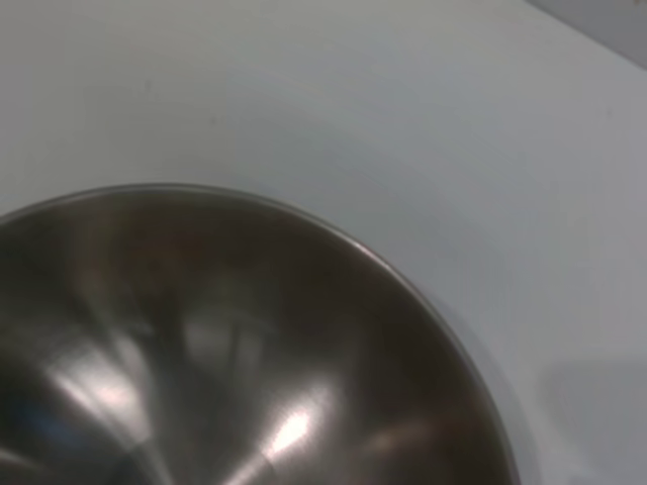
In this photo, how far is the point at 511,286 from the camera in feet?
1.029

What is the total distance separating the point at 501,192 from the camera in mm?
344

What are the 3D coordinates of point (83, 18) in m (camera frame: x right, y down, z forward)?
(-0.147, -0.134, 0.367)

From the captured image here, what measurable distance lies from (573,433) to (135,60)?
0.996ft

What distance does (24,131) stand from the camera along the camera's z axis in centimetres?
32.9

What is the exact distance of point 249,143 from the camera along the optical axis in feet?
1.101

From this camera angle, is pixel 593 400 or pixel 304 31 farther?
pixel 304 31

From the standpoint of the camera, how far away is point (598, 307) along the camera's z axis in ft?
1.020

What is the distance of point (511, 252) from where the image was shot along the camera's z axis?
0.326m

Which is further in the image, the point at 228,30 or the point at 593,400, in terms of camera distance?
the point at 228,30

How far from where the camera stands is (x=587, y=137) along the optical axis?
36.1 centimetres

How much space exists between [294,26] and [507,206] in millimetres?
171

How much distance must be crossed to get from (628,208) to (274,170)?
195 millimetres

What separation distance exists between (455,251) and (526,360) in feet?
0.216

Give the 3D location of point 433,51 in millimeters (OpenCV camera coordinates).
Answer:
(64, -120, 383)

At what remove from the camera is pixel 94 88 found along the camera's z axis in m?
0.344

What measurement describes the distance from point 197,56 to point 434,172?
15.4 centimetres

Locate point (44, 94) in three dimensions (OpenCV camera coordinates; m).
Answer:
(-0.157, -0.082, 0.340)

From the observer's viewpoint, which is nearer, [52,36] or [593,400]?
[593,400]

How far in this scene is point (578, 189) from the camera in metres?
0.344

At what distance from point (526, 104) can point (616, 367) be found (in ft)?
0.535
